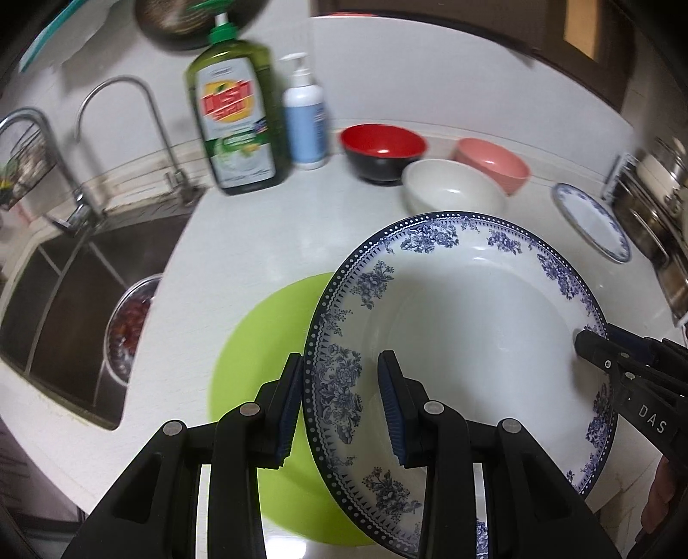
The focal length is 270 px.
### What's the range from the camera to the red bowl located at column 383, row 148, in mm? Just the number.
334

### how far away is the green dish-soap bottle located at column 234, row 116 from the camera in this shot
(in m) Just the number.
0.234

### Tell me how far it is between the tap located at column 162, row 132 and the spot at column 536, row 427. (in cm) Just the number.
48.7

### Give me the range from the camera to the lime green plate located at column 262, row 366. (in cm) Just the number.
18.2

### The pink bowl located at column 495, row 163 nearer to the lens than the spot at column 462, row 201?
No

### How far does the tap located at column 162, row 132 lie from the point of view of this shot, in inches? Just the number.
9.9

